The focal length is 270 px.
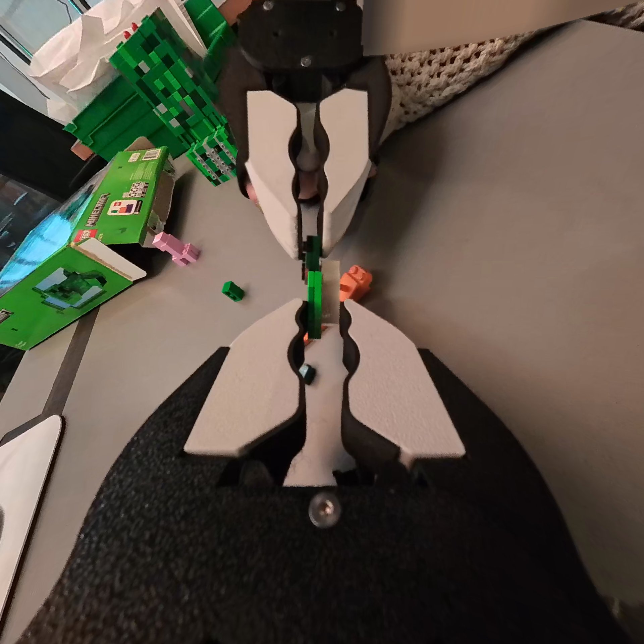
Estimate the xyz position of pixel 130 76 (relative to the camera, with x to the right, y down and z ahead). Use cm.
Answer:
(-19.9, -25.5, 28.0)

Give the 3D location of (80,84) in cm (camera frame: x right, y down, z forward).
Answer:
(-37.2, -36.6, 41.6)

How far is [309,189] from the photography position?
20.7cm

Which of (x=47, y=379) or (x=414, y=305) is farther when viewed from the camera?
(x=47, y=379)

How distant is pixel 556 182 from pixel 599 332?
0.299ft

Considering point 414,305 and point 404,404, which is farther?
point 414,305

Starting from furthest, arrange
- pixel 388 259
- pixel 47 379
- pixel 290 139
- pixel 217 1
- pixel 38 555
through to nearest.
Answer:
1. pixel 217 1
2. pixel 47 379
3. pixel 38 555
4. pixel 388 259
5. pixel 290 139

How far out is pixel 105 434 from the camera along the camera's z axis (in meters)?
0.24

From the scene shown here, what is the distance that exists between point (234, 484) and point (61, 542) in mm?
259

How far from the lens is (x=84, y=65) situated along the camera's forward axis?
398mm

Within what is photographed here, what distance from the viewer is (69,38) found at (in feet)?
1.26

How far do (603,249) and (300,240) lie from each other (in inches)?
5.60

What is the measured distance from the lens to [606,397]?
0.10 m

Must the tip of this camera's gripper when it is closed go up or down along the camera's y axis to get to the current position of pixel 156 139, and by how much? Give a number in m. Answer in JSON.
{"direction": "up", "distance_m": 0.329}

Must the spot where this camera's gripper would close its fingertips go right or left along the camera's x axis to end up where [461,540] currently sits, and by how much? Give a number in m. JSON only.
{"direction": "right", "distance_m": 0.024}

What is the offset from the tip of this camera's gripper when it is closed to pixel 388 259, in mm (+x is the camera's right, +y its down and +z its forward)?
(45, -33, 36)

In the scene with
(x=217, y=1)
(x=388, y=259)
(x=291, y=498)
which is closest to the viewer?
(x=291, y=498)

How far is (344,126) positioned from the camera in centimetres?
14.4

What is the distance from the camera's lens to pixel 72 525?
0.21 metres

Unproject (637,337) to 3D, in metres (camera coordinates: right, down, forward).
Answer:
(0.124, 0.006, 0.106)

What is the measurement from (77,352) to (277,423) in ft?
1.34

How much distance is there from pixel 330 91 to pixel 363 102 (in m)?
0.02

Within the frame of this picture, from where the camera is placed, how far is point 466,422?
7.0 cm

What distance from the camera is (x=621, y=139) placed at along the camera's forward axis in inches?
5.65

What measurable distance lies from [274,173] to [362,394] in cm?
12.0

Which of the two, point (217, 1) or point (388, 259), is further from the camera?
point (217, 1)

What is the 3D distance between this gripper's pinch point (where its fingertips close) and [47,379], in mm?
423
